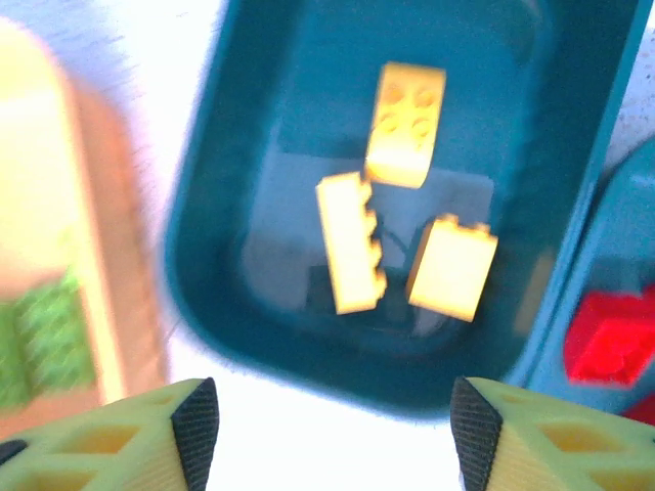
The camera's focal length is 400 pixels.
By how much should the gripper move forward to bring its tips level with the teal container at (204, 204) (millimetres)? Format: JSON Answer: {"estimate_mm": 112}
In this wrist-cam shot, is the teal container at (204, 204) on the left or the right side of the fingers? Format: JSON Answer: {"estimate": "left"}
